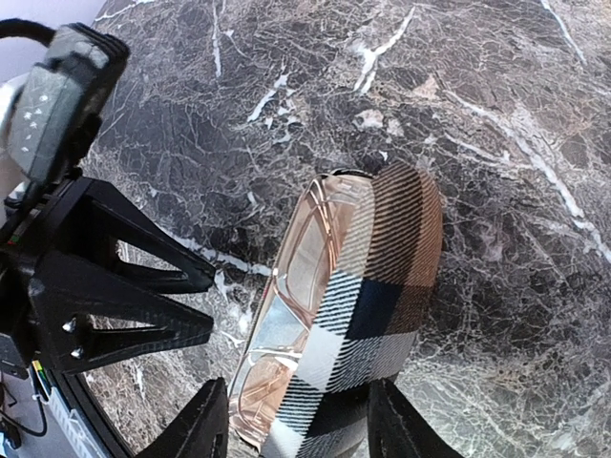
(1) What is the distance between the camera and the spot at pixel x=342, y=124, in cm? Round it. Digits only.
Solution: 17
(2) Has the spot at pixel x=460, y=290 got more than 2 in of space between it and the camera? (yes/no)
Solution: yes
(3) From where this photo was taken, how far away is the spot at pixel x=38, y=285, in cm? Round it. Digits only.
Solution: 9
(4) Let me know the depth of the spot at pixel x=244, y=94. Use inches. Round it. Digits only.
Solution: 8
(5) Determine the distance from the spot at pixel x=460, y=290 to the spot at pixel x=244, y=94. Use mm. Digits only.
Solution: 177
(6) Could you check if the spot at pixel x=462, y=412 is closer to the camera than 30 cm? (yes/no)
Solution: yes
